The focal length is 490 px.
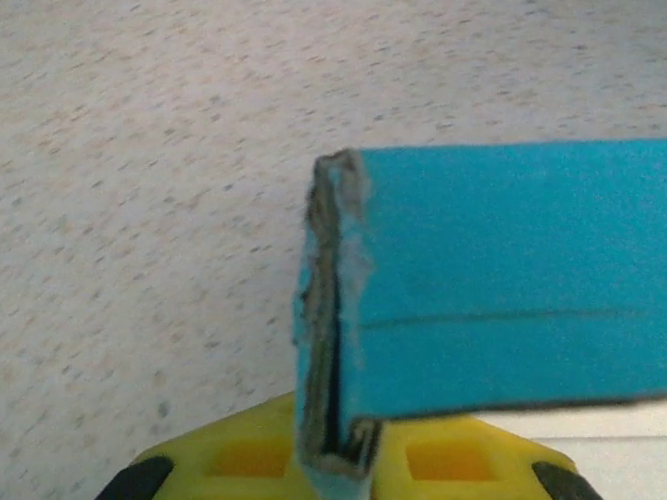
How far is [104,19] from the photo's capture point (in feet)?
0.881

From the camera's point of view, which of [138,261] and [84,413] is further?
[138,261]

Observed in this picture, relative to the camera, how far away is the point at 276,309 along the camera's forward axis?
184mm

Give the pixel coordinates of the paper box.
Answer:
[545,282]

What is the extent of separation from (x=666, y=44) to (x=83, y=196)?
28.0 cm

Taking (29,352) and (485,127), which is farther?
(485,127)

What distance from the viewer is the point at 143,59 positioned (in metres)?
0.251

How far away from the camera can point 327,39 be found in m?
0.246

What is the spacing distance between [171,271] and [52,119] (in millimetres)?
111

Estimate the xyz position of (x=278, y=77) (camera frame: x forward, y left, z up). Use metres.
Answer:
(0.237, 0.027, 0.085)

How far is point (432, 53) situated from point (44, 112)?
19.4 cm

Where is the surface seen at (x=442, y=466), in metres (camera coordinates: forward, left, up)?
(0.072, -0.016, -0.032)

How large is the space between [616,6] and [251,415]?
10.65 inches

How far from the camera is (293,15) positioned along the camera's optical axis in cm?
25.6

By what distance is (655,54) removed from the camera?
0.223 metres

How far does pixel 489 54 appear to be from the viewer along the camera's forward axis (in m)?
0.232

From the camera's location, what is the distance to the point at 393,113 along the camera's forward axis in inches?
8.68

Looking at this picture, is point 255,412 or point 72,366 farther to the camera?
point 72,366
